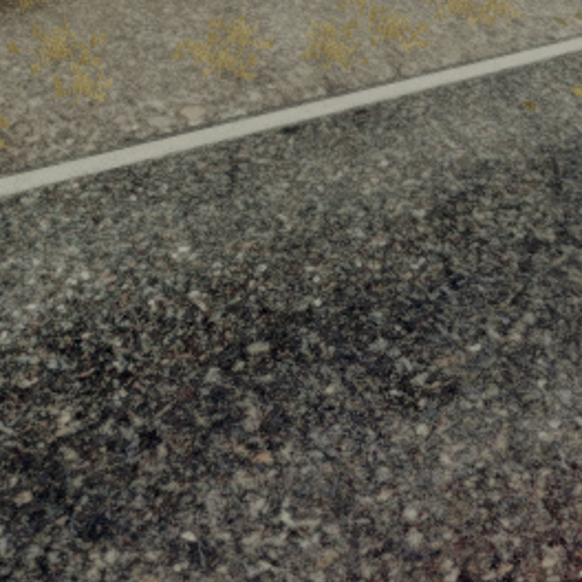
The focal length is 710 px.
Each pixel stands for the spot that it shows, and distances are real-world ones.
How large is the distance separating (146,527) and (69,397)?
73 centimetres

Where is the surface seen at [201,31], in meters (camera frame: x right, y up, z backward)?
(-0.72, 2.10, -5.70)

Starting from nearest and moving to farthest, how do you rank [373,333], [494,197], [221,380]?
[221,380] → [373,333] → [494,197]

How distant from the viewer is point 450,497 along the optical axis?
314cm

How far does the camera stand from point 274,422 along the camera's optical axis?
10.7 ft

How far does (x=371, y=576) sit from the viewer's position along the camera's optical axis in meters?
2.88

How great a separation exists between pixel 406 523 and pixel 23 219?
8.57 feet

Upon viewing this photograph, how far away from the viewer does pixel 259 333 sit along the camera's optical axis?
3.60m

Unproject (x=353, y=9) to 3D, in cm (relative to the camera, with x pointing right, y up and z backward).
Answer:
(56, 249, -623)

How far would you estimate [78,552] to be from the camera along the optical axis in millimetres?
2799

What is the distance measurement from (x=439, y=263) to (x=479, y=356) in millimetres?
658

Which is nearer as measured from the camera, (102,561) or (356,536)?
(102,561)

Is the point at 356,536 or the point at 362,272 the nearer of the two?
the point at 356,536

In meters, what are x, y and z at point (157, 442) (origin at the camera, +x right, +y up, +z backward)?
(-0.59, -0.67, -3.15)

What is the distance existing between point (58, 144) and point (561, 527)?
3694 millimetres

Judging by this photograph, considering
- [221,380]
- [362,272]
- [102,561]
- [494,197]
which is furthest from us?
[494,197]

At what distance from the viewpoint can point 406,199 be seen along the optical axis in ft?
14.5

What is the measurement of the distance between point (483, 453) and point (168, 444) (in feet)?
4.78

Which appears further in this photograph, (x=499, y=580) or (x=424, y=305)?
(x=424, y=305)

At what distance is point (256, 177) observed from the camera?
4.41 metres

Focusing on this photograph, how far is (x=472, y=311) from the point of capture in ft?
12.6

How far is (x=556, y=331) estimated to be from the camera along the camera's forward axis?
12.6ft

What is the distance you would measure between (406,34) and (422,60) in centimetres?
44
